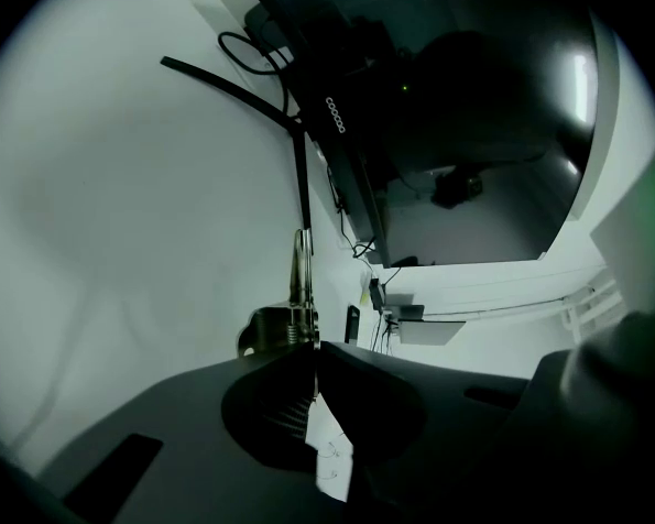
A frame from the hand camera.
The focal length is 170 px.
(1) Tell me which of the spot at (319, 414) and the spot at (353, 194) is more distant from the lens. Tell me briefly.
Solution: The spot at (353, 194) is more distant.
(2) How far is the spot at (348, 232) from where the picture was taken? Tell me briefly.
Solution: It's about 48.2 cm away.
(3) checking depth order, the spot at (345, 310) or the spot at (384, 260) nearer the camera? Tell me briefly.
Solution: The spot at (384, 260).
(4) How far apart are the spot at (357, 203) and the spot at (353, 194) in real space, point to point? Tell me briefly.
Solution: approx 3.0 cm
